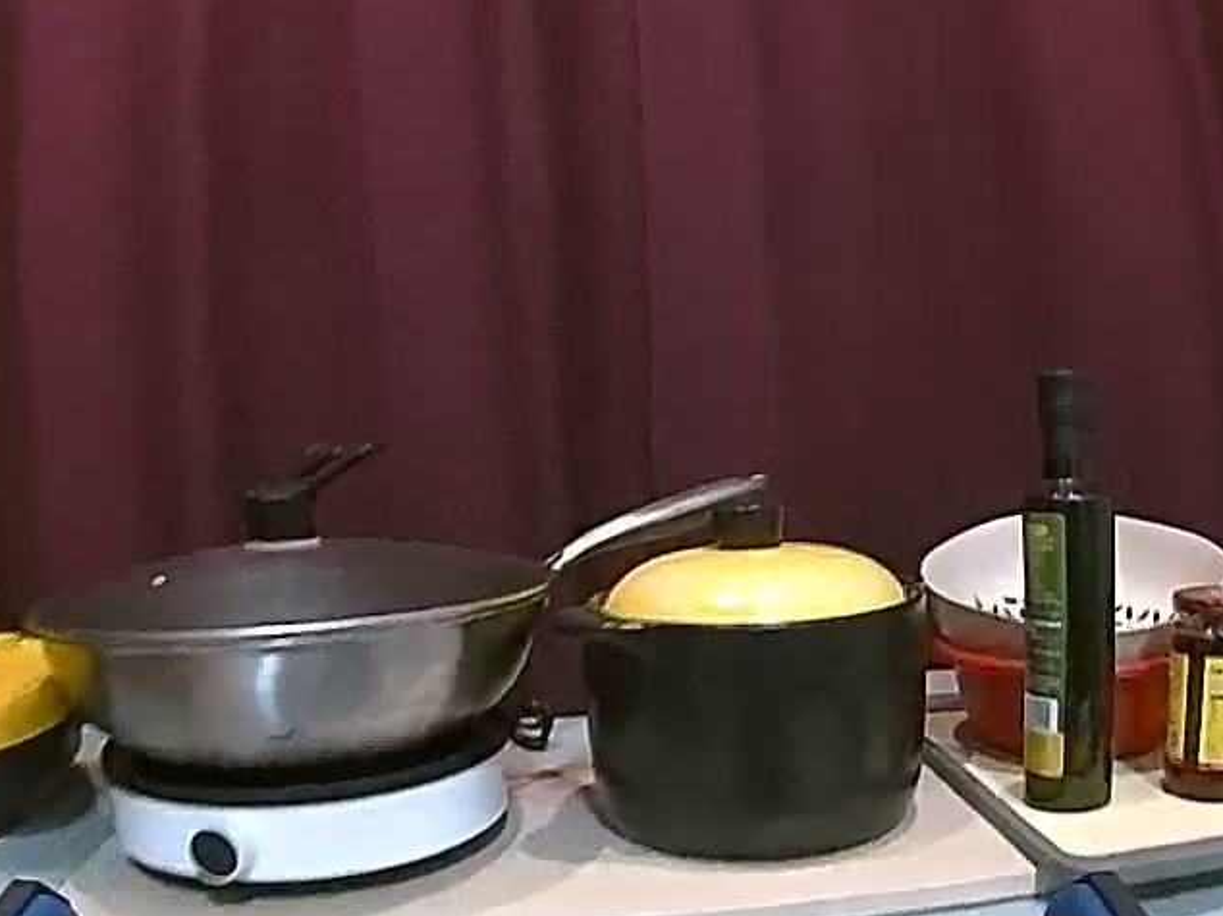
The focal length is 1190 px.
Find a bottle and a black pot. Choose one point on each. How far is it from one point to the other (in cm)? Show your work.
Bottle: pixel (1071, 540), depth ≈ 66.6 cm
Black pot: pixel (739, 741), depth ≈ 68.1 cm
Difference in the image plane ≈ 23.2 cm
Depth difference = 68.1 - 66.6 = 1.5 cm
Distance = √(difference in the image plane² + depth difference²) = √(23.2² + 1.5²) = 23.2 cm
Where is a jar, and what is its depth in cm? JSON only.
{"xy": [1222, 627], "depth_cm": 65.2}
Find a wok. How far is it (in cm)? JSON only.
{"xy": [290, 645], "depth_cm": 60.2}
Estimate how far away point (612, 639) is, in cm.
70.6
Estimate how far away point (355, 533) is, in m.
1.061
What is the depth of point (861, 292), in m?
1.020
